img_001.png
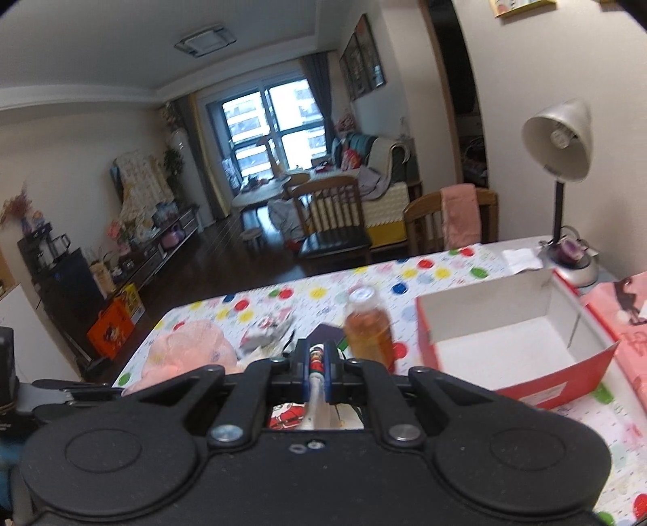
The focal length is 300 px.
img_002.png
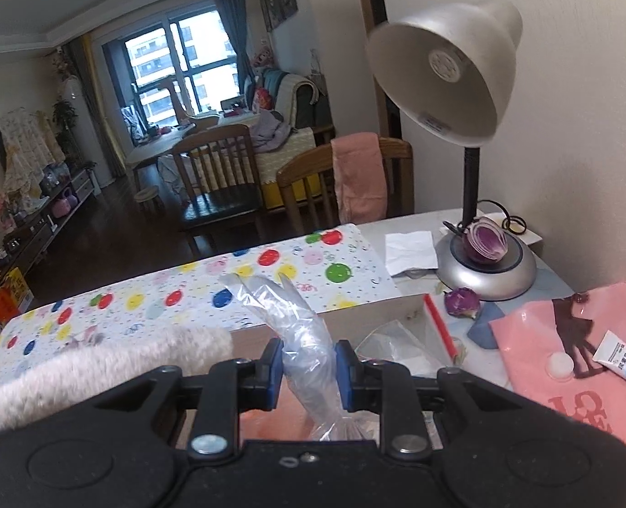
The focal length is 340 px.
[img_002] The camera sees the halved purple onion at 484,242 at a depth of 0.43 m.
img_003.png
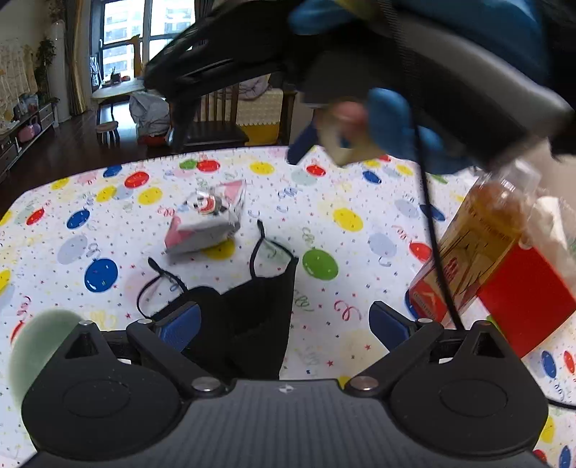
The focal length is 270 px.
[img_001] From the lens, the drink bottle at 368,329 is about 0.37 m away.
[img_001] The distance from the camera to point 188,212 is 4.13 m.
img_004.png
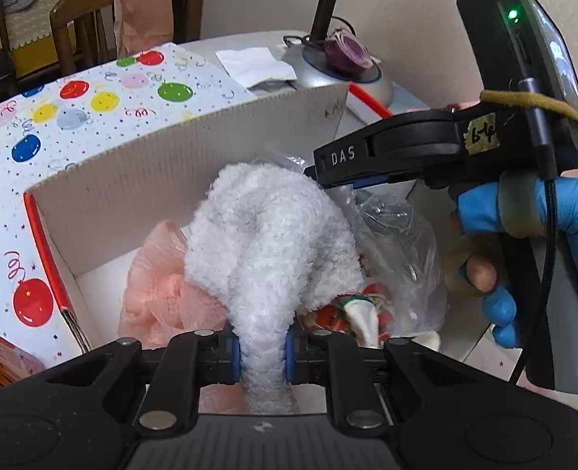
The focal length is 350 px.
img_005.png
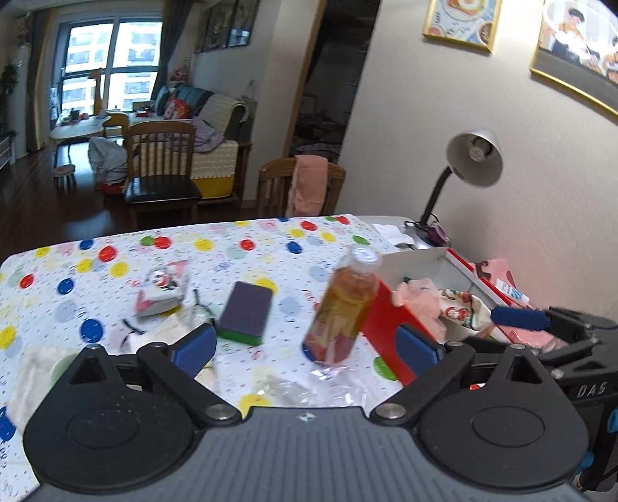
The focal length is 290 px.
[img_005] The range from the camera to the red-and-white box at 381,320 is 0.43 m.
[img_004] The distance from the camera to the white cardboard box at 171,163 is 0.23 m.
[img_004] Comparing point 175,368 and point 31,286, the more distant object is point 31,286.
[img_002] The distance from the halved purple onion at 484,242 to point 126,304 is 0.63 m.
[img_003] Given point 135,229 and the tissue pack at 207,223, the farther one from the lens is point 135,229.
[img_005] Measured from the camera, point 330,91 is 3.40 m away.
